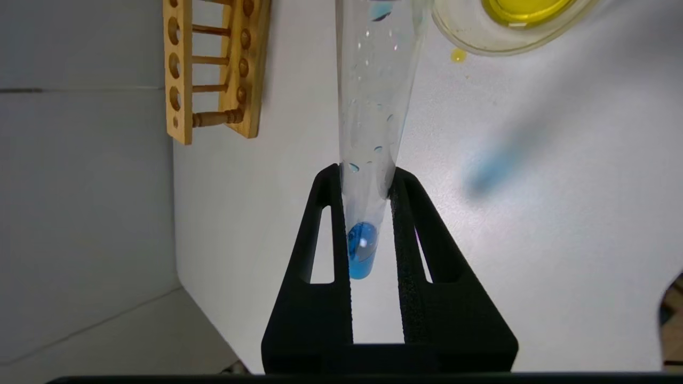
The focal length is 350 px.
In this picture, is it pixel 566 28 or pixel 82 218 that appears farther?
pixel 82 218

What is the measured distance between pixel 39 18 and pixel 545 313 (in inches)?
22.69

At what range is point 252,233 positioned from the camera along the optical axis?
1.504ft

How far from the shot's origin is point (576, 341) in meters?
0.21

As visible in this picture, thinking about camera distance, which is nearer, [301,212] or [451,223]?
[451,223]

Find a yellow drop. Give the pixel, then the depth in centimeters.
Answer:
(457, 55), 22.6 centimeters

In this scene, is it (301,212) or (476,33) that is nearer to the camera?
(476,33)

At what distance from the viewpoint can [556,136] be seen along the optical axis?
0.20 metres

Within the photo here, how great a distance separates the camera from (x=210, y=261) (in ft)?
1.88

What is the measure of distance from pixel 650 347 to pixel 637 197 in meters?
0.09

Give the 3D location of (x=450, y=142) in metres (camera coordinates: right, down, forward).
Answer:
(0.079, -0.033, 0.243)

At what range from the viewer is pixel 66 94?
441 mm

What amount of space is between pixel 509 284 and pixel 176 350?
80.6cm

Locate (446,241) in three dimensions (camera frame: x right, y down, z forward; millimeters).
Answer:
(29, 14, 93)

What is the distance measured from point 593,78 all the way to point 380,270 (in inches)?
8.37

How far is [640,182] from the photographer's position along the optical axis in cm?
17.7

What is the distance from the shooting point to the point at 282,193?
0.39 metres

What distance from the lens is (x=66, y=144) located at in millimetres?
465
